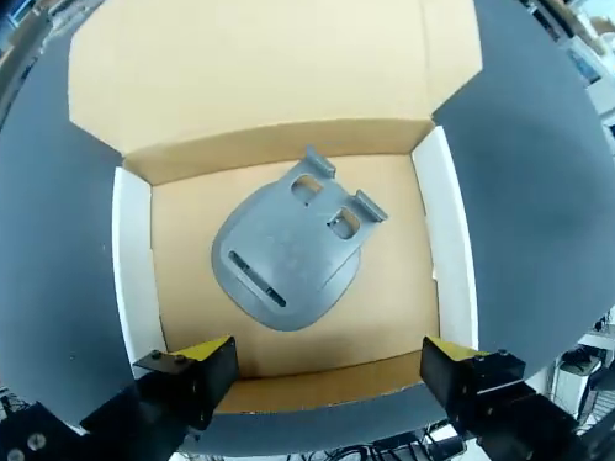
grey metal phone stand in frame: YES
